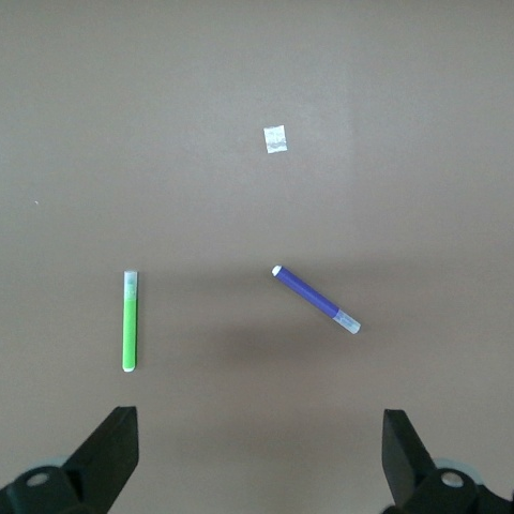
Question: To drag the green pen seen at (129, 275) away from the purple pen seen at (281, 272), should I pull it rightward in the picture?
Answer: No.

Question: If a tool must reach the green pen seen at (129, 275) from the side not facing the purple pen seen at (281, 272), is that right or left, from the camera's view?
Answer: Left.

